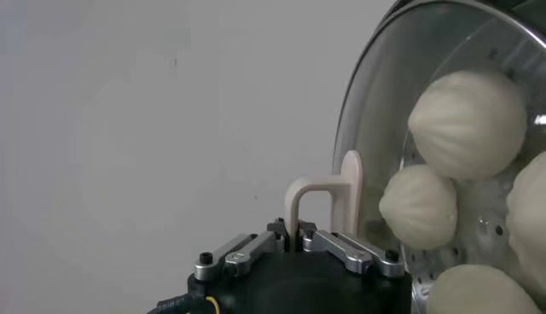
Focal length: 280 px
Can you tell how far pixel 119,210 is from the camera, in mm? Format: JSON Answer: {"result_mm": 487}
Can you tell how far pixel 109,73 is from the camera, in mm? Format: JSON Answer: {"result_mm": 466}
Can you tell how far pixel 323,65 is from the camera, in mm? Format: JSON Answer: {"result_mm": 473}
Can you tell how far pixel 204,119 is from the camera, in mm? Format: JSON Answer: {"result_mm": 475}
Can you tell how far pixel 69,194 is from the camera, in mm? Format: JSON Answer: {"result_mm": 482}
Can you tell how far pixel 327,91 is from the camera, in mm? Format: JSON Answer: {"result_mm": 478}
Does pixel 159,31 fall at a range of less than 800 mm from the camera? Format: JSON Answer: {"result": true}
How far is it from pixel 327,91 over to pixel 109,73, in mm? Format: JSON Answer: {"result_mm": 367}
